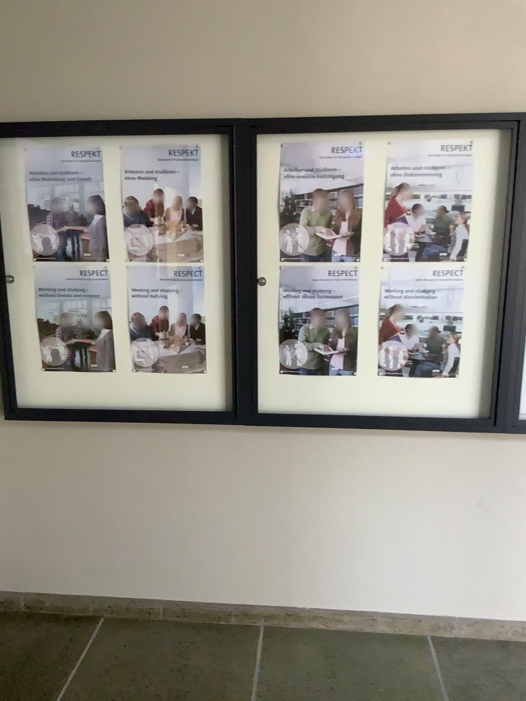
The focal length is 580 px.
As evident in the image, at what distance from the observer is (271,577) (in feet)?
7.95

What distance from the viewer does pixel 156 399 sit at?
233 cm

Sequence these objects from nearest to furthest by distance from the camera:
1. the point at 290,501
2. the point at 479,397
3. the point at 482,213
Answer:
the point at 482,213
the point at 479,397
the point at 290,501

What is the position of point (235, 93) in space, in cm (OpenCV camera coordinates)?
(-9, -89, 206)

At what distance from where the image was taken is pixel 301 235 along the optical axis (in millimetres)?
2135

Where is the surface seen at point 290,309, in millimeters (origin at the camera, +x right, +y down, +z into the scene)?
(107, -126, 2193)

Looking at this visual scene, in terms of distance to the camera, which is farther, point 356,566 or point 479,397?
point 356,566

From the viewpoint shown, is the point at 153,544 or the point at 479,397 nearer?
the point at 479,397

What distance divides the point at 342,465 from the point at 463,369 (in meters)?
0.59

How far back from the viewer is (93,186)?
2.17 m

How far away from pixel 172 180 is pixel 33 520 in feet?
5.04

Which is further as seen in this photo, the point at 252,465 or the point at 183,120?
the point at 252,465

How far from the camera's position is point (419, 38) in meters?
1.98

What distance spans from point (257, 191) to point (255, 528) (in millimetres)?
1341

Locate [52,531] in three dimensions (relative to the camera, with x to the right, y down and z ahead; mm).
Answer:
(-893, 802, 2475)

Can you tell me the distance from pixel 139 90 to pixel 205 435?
132 centimetres

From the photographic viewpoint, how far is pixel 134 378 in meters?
2.31

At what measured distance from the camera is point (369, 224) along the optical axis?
6.91ft

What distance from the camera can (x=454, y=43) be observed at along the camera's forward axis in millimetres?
1975

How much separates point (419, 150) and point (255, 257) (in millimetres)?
692

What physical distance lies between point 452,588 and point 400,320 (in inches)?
44.4

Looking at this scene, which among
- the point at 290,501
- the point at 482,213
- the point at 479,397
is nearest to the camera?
the point at 482,213

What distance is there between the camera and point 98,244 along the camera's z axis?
2209mm
